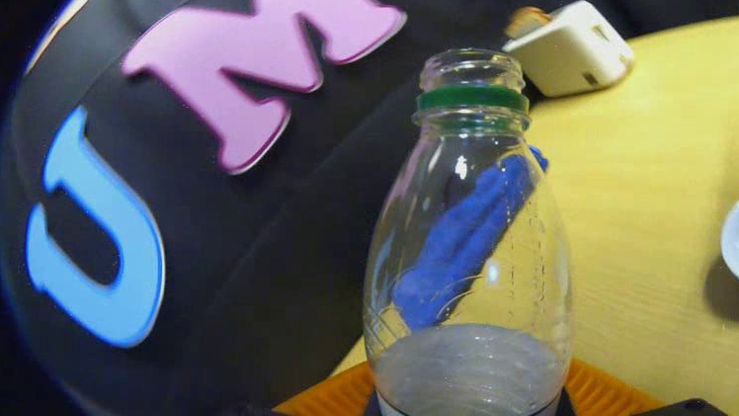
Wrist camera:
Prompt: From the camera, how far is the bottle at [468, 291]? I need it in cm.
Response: 7.1 cm.

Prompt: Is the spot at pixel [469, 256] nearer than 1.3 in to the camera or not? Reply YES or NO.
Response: NO.

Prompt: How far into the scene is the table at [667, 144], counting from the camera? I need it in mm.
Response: 181 mm.

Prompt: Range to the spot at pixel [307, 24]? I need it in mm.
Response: 347 mm.

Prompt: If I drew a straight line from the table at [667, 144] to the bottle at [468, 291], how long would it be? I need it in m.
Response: 0.273 m.

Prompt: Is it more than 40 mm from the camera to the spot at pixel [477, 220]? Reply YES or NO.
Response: YES.

